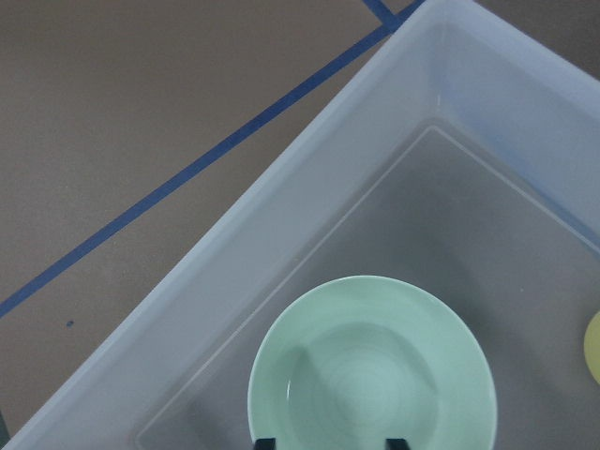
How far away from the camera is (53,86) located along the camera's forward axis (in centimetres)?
37.3

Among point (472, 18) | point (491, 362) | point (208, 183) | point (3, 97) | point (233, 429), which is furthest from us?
point (3, 97)

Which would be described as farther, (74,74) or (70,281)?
(74,74)

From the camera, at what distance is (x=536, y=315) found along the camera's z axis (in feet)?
0.829

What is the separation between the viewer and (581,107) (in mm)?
189

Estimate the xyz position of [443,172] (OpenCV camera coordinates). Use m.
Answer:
(0.093, -0.035, 0.282)

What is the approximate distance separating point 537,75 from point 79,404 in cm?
26.5

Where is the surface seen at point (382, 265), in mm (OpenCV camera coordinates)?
(52, 24, 278)

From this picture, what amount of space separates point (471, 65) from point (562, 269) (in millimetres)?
130

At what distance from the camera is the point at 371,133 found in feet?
0.829

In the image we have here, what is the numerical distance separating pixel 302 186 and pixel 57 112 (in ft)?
0.842

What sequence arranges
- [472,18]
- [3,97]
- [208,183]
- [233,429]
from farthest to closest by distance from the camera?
[3,97]
[208,183]
[233,429]
[472,18]

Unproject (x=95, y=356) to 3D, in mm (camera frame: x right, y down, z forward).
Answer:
(-93, 59, 198)

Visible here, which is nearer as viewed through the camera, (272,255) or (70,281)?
(272,255)

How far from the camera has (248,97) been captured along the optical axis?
0.328 m

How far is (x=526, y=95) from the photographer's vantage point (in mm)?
211

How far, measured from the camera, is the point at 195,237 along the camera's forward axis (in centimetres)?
31.3

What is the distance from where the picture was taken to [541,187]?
0.866 feet

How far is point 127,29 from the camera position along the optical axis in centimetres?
36.8

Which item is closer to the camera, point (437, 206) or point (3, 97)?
point (437, 206)

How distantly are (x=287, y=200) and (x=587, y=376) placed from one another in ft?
0.631

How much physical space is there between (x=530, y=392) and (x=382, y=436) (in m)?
0.087

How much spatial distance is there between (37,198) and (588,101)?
37.5 cm
